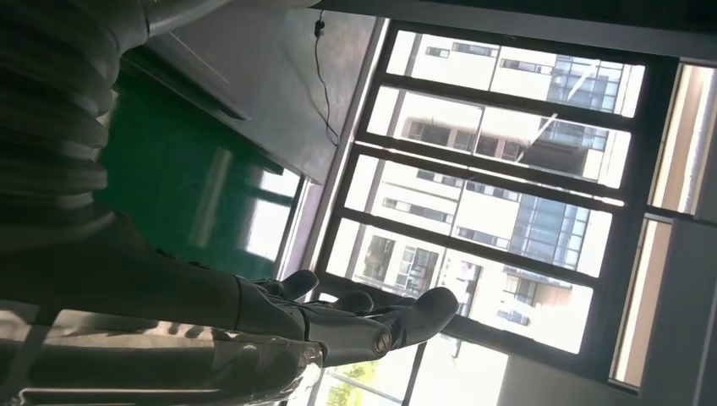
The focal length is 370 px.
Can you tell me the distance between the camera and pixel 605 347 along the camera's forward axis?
236.0 centimetres

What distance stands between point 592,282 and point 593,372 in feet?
1.92

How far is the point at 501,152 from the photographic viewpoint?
9.587 feet

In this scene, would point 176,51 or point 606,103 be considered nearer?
point 176,51

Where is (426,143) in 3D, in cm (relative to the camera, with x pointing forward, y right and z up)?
(315.6, 59.9, 56.0)

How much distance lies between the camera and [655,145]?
2529 millimetres

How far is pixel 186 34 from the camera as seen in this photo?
311mm

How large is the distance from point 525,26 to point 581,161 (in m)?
2.79

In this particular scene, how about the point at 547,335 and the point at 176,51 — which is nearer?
the point at 176,51

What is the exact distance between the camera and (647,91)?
2.63m

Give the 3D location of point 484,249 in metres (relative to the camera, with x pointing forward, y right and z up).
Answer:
(2.788, 0.972, -0.322)

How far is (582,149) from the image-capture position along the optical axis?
106.81 inches

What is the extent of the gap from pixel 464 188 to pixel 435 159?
351mm

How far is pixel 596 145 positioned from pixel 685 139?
0.52 m

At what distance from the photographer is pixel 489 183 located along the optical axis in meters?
2.89

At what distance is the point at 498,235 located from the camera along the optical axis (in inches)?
109.61

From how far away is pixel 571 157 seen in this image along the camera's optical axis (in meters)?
2.73

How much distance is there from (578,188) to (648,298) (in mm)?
842

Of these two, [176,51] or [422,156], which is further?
[422,156]

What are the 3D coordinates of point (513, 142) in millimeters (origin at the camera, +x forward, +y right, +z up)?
(2905, 1252, 524)

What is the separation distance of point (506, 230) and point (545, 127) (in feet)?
2.89
